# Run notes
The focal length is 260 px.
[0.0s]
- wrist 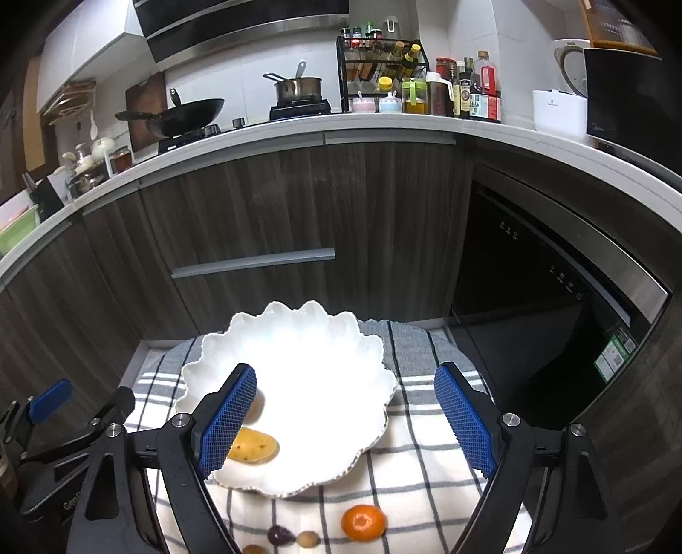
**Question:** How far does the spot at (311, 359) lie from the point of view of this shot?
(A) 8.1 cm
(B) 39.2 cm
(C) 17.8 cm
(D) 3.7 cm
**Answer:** B

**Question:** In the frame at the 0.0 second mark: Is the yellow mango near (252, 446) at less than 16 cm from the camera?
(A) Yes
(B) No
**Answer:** B

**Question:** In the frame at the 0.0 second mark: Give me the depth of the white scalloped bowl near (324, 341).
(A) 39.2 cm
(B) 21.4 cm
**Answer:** A

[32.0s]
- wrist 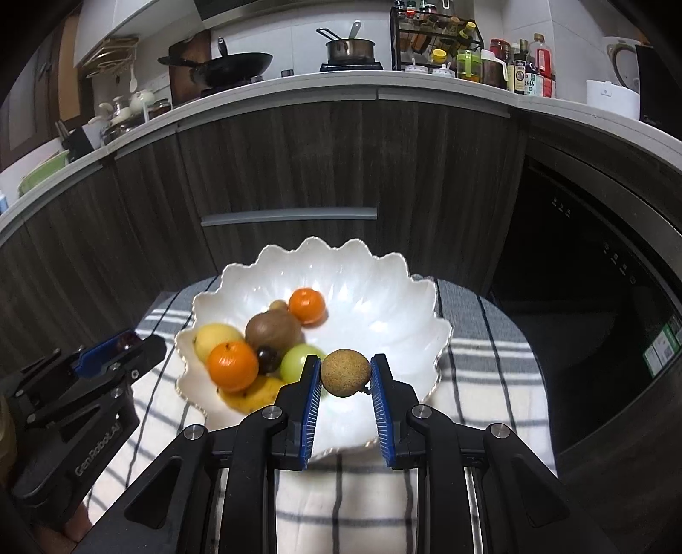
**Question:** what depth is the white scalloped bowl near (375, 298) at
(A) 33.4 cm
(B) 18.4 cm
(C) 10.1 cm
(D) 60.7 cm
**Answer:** A

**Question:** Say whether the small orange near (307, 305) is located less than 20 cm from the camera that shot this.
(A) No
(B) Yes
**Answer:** A

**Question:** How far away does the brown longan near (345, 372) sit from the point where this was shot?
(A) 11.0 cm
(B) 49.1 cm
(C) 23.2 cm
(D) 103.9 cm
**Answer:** A

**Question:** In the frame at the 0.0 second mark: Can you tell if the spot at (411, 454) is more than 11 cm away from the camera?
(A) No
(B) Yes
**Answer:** B

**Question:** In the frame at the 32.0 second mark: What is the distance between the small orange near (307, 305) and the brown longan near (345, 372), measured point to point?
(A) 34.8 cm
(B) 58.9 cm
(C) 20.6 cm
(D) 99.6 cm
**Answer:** C

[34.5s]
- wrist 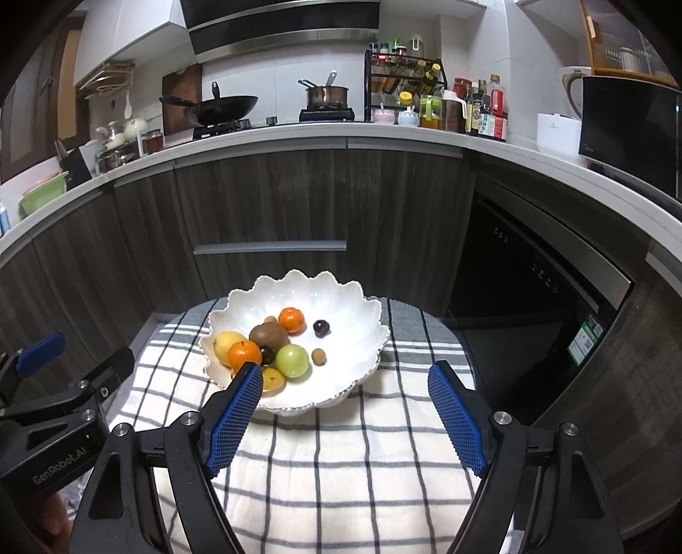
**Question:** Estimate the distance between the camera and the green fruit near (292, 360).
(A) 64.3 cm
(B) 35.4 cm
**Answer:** B

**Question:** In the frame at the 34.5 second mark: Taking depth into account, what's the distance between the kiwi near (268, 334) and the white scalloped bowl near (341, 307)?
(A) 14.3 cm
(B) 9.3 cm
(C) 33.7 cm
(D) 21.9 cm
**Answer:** A

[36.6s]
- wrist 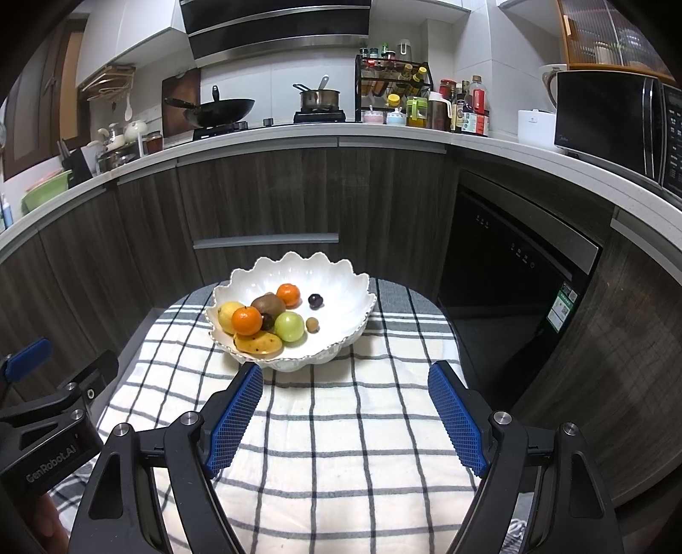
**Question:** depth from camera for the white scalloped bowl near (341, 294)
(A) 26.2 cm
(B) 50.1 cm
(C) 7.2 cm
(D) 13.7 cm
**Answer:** B

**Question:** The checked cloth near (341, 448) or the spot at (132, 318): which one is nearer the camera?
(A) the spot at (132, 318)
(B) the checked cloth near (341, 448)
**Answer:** B

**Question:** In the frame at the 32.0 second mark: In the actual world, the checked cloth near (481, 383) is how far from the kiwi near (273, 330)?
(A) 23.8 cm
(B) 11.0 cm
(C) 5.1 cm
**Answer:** A

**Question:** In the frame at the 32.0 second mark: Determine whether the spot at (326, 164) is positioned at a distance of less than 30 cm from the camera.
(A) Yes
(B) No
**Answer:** B

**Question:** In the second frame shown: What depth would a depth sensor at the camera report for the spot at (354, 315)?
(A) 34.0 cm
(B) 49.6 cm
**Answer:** A

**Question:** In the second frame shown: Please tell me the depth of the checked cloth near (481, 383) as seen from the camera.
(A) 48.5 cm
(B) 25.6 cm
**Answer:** B

